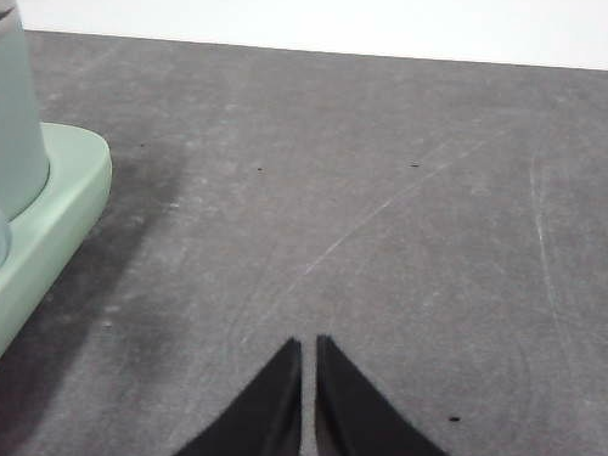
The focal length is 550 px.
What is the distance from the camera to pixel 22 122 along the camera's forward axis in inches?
10.21

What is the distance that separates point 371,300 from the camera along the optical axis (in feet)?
1.023

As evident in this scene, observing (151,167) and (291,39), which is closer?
(151,167)

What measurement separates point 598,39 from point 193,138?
50.5 centimetres

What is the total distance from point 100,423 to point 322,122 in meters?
0.348

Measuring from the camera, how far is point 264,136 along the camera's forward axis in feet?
1.580

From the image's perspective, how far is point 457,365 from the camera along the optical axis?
0.276m

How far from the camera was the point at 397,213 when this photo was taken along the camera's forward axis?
389 millimetres

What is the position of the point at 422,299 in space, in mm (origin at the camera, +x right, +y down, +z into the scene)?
(68, 41, 315)

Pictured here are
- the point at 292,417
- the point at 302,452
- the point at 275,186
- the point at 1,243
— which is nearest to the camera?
the point at 292,417

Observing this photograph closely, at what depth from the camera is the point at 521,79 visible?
0.644 meters

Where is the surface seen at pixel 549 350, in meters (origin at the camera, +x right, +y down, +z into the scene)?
(0.128, 0.064, 0.289)

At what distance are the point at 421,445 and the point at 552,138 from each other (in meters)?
0.496

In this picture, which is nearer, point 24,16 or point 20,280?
point 20,280

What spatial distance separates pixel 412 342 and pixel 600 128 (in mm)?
376

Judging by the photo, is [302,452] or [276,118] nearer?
[302,452]

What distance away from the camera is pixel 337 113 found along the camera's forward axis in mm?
532

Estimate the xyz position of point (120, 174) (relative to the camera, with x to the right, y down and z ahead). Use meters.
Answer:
(-0.137, -0.040, 0.412)

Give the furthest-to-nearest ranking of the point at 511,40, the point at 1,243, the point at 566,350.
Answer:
the point at 511,40 > the point at 566,350 > the point at 1,243

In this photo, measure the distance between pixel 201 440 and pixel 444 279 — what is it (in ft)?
0.890

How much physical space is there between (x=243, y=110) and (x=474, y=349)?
0.331 meters

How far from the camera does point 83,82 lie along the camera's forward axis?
1.842ft

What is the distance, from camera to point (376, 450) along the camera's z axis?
0.077 meters
